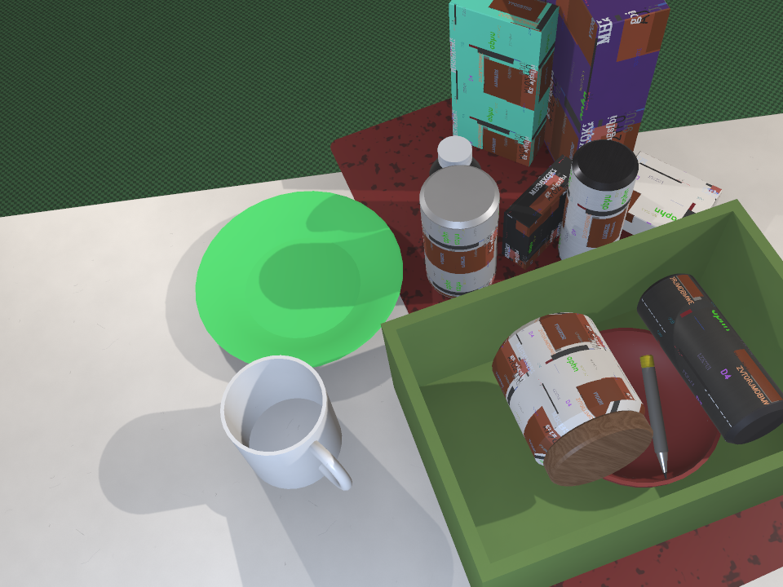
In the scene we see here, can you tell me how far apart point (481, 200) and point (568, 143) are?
0.155 metres

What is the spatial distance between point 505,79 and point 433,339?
26.2cm

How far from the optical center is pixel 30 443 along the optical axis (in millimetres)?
716

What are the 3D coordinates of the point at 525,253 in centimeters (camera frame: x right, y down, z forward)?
(12.3, -3.7, 73.7)

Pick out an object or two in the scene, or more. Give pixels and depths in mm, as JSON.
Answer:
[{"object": "can", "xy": [712, 359], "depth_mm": 600}, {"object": "box", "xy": [502, 73], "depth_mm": 734}]

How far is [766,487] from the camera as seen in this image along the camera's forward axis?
1.892ft

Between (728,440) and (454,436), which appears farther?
(454,436)

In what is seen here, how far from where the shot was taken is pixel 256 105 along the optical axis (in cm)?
218.6

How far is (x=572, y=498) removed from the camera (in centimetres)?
64.7

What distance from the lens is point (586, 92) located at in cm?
68.2

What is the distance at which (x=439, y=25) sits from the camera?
228.0 cm

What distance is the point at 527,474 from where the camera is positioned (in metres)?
0.660

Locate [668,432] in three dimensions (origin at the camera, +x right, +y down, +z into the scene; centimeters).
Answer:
(22.8, 11.5, 66.3)

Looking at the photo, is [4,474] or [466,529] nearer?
[466,529]

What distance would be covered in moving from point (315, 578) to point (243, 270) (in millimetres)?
299

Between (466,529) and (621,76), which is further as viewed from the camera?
(621,76)

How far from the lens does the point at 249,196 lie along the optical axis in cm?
83.5

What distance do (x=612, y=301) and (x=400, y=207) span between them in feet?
0.770
